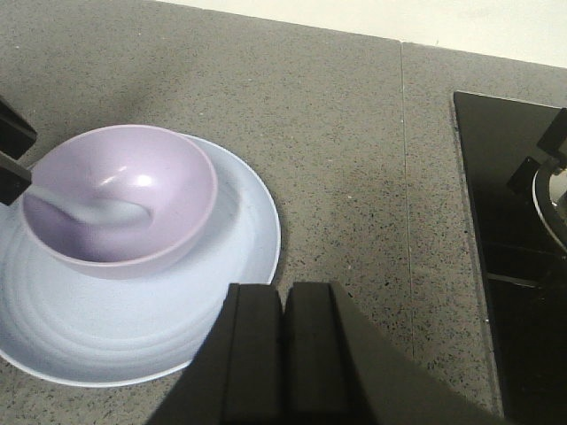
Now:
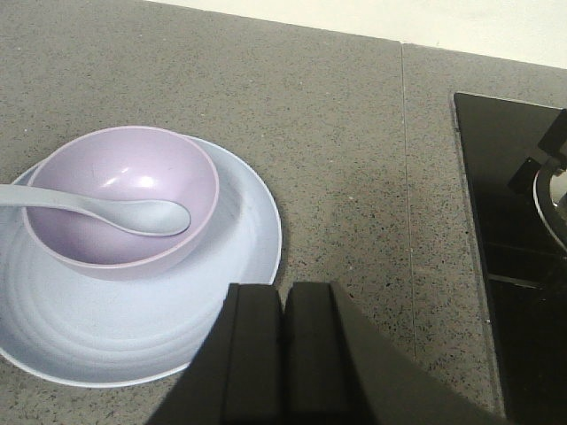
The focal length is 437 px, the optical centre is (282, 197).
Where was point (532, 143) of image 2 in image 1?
[531, 143]
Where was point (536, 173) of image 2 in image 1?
[535, 173]
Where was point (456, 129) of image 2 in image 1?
[455, 128]
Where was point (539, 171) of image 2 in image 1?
[538, 170]
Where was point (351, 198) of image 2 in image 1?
[350, 197]
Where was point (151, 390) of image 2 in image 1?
[149, 390]
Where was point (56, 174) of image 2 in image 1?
[53, 173]
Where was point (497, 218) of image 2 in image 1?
[496, 217]
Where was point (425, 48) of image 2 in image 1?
[425, 47]
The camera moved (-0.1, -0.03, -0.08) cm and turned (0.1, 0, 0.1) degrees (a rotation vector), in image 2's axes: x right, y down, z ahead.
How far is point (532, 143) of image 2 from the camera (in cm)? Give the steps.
Same point in image 1: (531, 143)
Lens distortion: small
With the camera's turn undone = (531, 143) rotated by (-0.1, 0, -0.1) degrees = (531, 143)
Disparity in x = 531 - 532 = -1 px, too small to triangulate
Depth ≈ 48.8 cm
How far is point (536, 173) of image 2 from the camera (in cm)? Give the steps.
Same point in image 1: (535, 173)
Lens distortion: small
With the camera's turn undone = (535, 173) rotated by (-0.1, 0, -0.1) degrees = (535, 173)
Disparity in x = 535 - 536 = -1 px, too small to triangulate
Depth ≈ 45.3 cm
